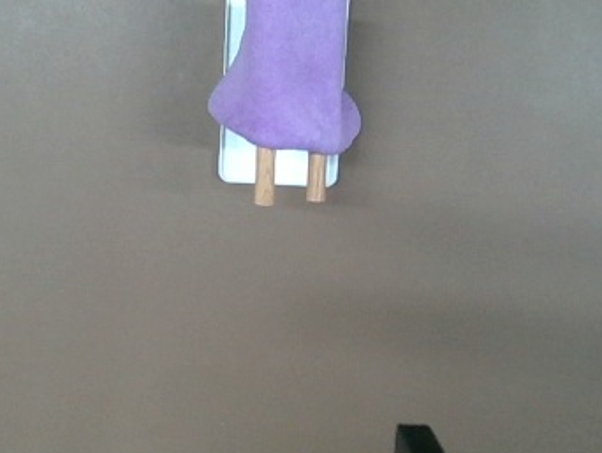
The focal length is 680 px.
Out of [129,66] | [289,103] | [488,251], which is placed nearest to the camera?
[289,103]

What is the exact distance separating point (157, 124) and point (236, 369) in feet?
0.797

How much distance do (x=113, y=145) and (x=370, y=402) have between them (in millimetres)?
343

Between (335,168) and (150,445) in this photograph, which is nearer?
(335,168)

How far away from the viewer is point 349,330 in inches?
25.71

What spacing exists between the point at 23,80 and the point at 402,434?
534 mm

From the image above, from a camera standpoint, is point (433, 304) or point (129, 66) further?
point (433, 304)

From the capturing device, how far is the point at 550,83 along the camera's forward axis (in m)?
0.622

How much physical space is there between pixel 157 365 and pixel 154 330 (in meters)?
0.035

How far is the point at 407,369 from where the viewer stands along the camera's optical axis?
2.176ft

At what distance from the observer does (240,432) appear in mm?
665

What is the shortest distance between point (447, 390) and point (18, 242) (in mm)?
430

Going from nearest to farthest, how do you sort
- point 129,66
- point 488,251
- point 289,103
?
1. point 289,103
2. point 129,66
3. point 488,251

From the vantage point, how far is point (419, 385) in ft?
2.188

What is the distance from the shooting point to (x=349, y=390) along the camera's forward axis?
26.13 inches

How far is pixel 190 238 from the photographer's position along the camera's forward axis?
628mm

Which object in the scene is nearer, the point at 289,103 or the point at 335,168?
the point at 289,103

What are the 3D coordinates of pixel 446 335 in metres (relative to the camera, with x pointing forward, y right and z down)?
(0.659, 0.135, 0.102)

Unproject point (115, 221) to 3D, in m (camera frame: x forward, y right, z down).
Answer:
(0.620, -0.172, -0.005)

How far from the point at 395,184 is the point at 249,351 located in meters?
0.208

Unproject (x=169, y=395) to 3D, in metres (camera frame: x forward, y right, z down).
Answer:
(0.654, -0.127, 0.163)

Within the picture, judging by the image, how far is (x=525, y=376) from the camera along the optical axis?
26.44 inches

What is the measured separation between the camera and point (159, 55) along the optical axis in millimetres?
596
